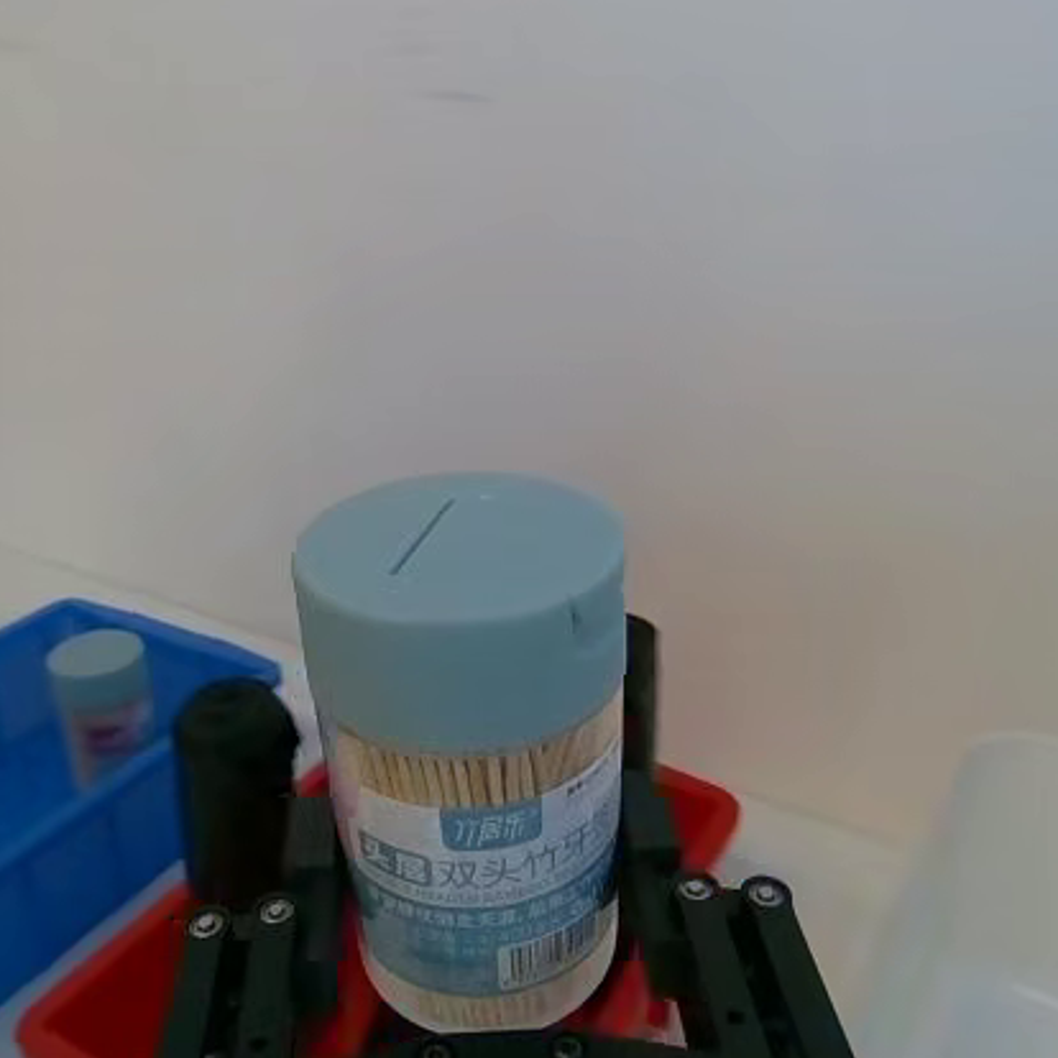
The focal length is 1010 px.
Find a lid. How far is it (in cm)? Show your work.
Position in the image: (463, 594)
Edges: (301, 618), (623, 609)
Span in the image = sqrt((623 - 301)^2 + (618 - 609)^2) = 322 px
Actual span ≈ 4.2 cm
Depth = focal length * actual span / span in the image = 1010 * 4.2 / 322 = 13.2 cm
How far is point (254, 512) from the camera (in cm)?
67.3
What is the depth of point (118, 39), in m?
0.596
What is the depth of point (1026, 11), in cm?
36.1
